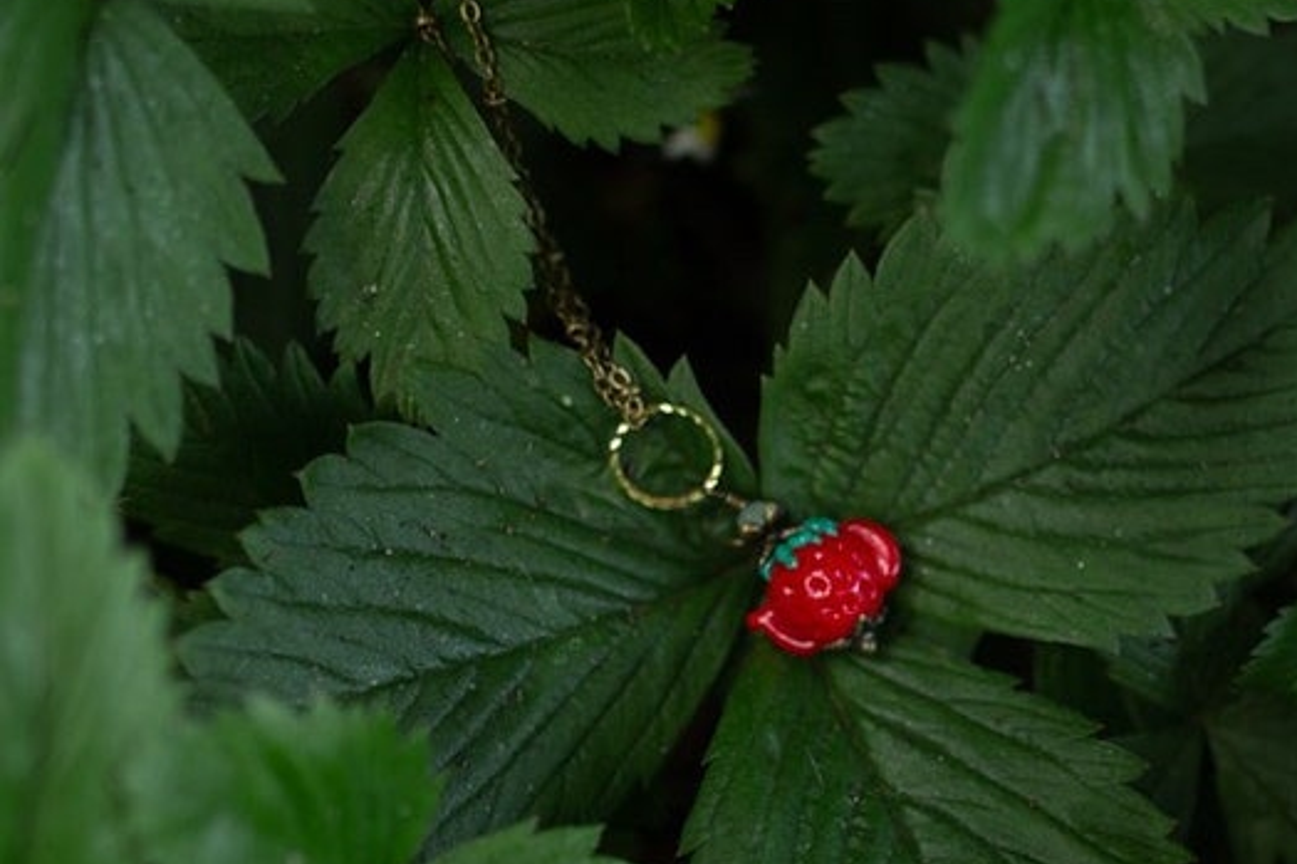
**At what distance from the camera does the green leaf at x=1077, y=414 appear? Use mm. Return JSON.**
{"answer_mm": 282}

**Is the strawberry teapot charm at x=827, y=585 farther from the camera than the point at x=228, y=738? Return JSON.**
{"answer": true}

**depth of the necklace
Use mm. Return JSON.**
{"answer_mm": 282}

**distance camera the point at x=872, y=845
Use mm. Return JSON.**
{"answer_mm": 277}

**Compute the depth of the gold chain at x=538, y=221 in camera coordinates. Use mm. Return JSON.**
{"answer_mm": 296}

